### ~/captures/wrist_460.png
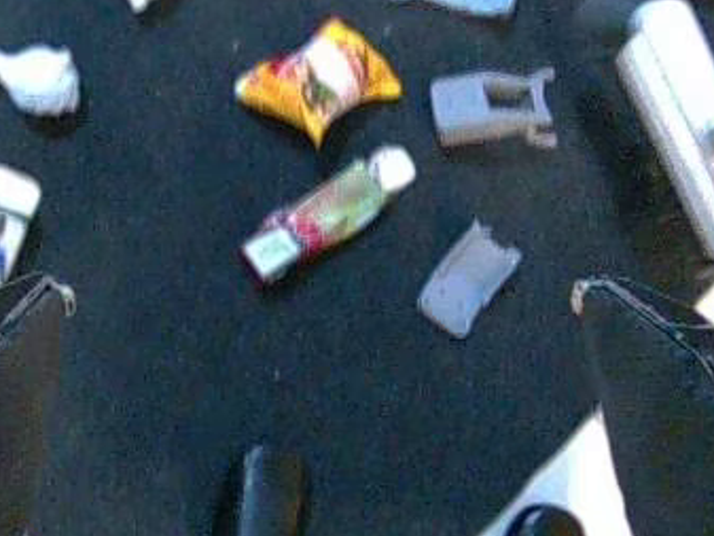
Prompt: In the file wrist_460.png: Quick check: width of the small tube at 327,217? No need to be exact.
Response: roughly 49 millimetres

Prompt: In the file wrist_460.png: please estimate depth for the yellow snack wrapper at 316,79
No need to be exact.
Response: 672 millimetres.

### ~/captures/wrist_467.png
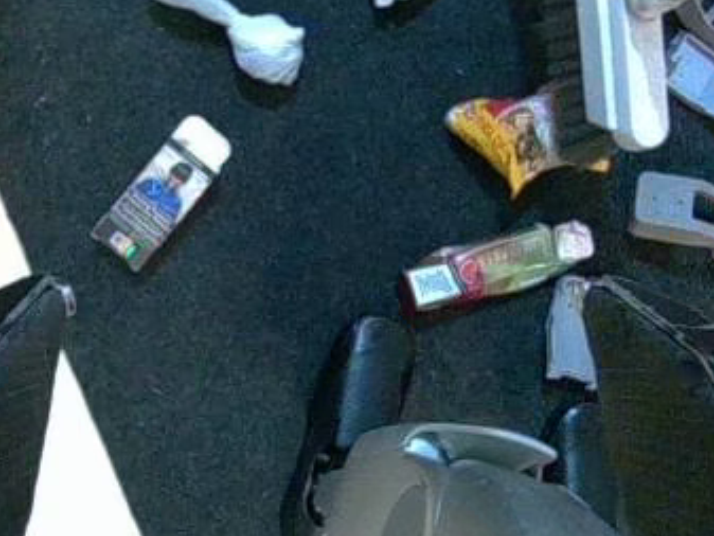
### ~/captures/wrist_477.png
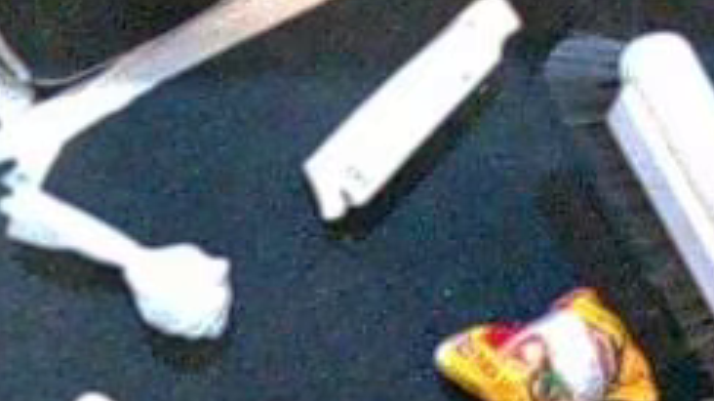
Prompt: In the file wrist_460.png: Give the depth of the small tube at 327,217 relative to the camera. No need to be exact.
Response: Maybe 683 millimetres.

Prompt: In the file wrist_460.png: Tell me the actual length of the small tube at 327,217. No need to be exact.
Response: I make the small tube at 327,217 about 159 millimetres.

